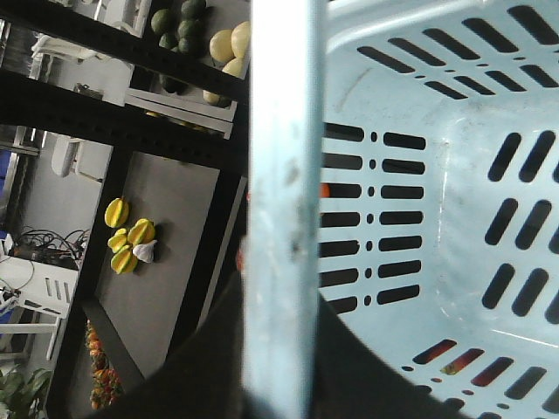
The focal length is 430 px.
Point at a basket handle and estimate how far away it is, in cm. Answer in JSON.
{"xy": [281, 175], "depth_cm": 7.5}
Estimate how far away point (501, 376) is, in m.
0.239
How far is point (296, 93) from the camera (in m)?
0.077
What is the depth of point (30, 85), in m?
0.630
